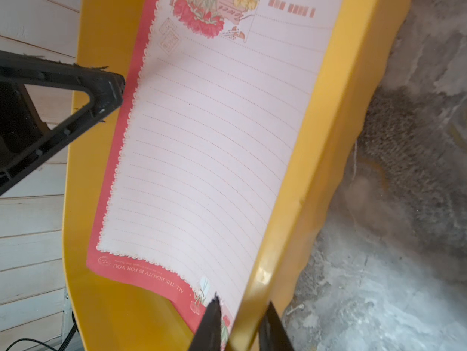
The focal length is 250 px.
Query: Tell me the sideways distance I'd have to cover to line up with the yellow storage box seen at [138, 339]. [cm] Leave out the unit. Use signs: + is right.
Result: -9.0
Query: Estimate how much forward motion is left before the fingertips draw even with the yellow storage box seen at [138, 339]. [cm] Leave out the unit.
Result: 6.9
